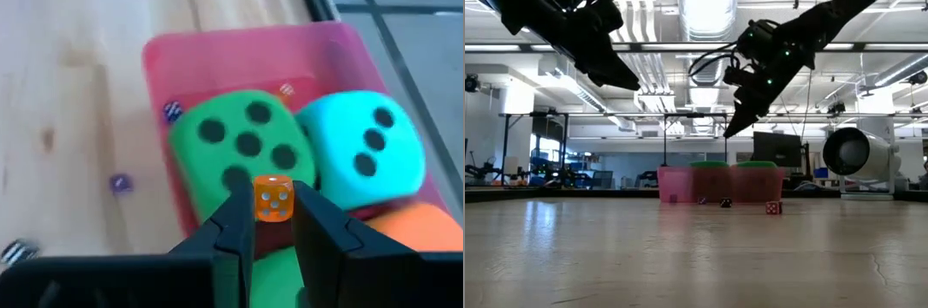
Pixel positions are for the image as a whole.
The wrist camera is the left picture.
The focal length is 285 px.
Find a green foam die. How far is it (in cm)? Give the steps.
Location: (244, 138)
Opposite edges: (178, 168), (301, 128)
Span in the image = sqrt((301 - 178)^2 + (168 - 128)^2) = 129 px
Actual span: about 8.0 cm
Depth = focal length * actual span / span in the image = 285 * 8.0 / 129 = 17.7 cm
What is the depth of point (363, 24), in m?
1.62
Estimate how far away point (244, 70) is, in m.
0.26
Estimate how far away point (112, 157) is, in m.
0.23
